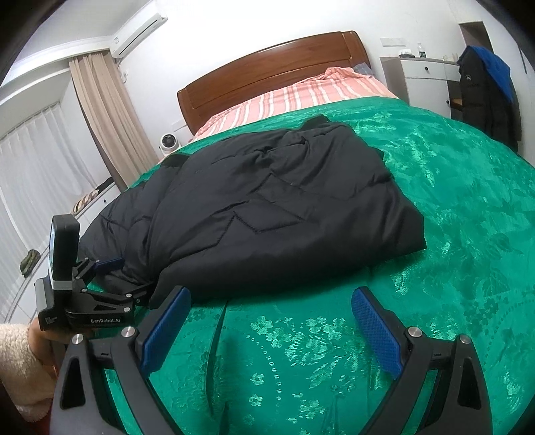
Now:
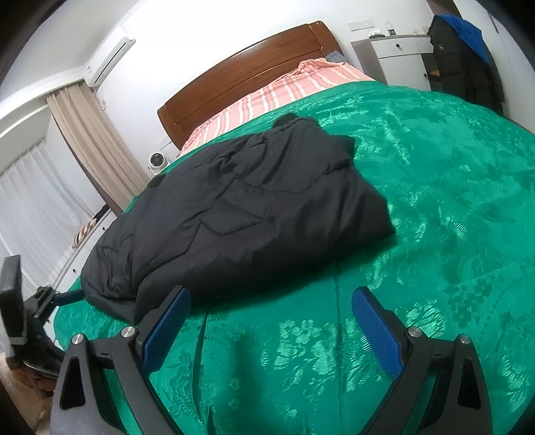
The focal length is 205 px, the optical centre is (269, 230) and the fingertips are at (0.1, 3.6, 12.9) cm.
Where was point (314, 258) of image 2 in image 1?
[351, 263]
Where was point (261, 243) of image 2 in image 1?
[304, 243]
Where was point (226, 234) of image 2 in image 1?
[263, 231]
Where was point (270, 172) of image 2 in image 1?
[309, 174]
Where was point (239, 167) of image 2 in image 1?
[276, 163]
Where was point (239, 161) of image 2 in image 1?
[276, 157]
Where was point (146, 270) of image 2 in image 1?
[169, 258]
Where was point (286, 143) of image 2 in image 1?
[328, 148]
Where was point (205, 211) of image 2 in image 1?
[239, 204]
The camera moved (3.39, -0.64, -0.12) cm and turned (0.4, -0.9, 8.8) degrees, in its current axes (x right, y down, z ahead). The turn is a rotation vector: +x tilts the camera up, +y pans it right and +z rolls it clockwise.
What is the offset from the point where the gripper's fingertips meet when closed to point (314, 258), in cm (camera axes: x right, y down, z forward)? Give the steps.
Match in image 1: (351, 263)
Lens distortion: too large to triangulate
Estimated depth ~ 13.5 cm
Right of the camera = (x - centre x) * depth / focal length = (314 - 269) * 13.5 / 205 = 3.0 cm
Down from the camera = (y - centre y) * depth / focal length = (258 - 230) * 13.5 / 205 = 1.8 cm
From the fingertips = (right, down, depth) - fingertips = (3.0, 1.8, 13.5) - (0.1, 3.6, 12.9) = (2.9, -1.8, 0.6) cm
Between the fingers? maybe
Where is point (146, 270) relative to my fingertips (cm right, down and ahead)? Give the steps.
Match in image 1: (169, 258)
Lens distortion: too large to triangulate
Estimated depth ~ 18.0 cm
Right of the camera ~ -12.5 cm
Down from the camera ~ 4.1 cm
From the fingertips = (right, down, depth) - fingertips = (-12.5, 4.1, 18.0) - (0.1, 3.6, 12.9) = (-12.6, 0.5, 5.1) cm
Between the fingers? no
